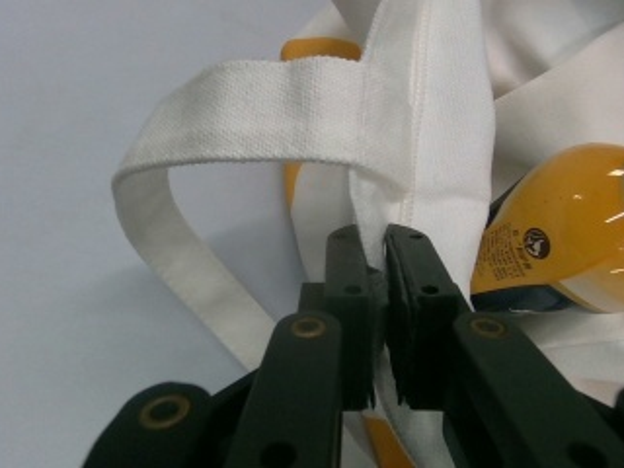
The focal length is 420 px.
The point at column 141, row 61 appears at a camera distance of 9.5 inches.
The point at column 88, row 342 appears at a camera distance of 7.6 inches.
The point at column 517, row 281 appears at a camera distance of 6.0 inches.
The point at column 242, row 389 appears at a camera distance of 2.7 inches.
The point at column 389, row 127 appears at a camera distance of 3.8 inches.
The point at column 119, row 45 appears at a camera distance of 9.5 inches.
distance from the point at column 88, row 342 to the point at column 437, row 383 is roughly 6.6 inches
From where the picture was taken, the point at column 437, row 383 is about 3.1 inches away.
